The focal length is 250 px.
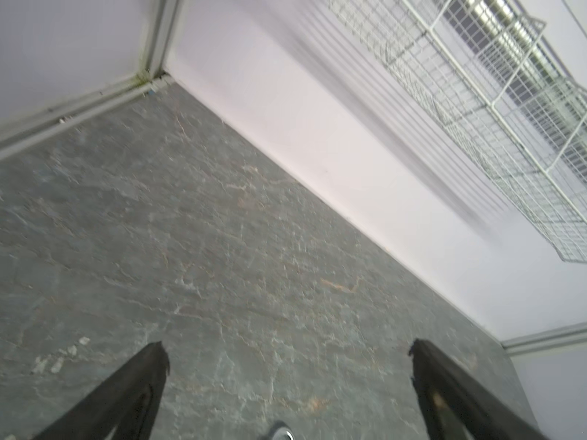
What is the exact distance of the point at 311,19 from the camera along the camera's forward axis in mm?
404

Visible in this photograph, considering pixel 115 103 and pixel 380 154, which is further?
pixel 380 154

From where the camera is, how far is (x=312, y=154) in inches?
21.36

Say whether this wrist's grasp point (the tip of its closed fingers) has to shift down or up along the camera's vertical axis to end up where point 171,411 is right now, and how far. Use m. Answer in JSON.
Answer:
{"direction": "down", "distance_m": 0.113}

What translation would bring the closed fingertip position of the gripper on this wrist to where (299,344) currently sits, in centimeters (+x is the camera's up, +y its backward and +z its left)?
(-10.9, -24.5, -1.3)

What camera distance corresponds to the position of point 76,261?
0.764 feet

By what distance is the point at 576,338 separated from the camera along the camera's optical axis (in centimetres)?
69.5

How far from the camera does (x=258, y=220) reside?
414mm

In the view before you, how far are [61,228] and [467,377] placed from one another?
0.330 meters

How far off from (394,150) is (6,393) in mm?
590

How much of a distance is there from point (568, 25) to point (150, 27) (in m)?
0.625

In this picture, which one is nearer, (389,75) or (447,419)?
(447,419)

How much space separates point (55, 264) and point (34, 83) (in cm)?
22.5

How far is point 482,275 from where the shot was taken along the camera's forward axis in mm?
660

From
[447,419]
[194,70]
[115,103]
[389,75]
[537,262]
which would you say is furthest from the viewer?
[537,262]

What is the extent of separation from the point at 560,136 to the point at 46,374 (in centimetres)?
71.7

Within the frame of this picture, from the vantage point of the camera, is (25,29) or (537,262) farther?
(537,262)

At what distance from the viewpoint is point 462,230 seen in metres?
0.596

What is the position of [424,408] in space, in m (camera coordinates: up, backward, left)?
(-0.061, -0.089, -0.045)

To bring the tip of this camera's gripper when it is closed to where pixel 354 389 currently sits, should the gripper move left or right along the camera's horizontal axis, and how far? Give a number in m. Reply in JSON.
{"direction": "right", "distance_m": 0.090}

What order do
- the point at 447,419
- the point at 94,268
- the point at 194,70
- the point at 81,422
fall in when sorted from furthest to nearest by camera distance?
the point at 194,70 → the point at 94,268 → the point at 447,419 → the point at 81,422

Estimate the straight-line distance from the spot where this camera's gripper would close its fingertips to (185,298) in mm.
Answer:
222

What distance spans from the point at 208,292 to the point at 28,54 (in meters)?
0.321

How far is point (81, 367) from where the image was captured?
200mm

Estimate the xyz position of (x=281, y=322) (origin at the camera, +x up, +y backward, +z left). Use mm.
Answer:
(-131, -339, 17)

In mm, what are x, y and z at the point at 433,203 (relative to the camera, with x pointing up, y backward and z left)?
(35, -568, -313)

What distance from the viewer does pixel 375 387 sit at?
0.383 m
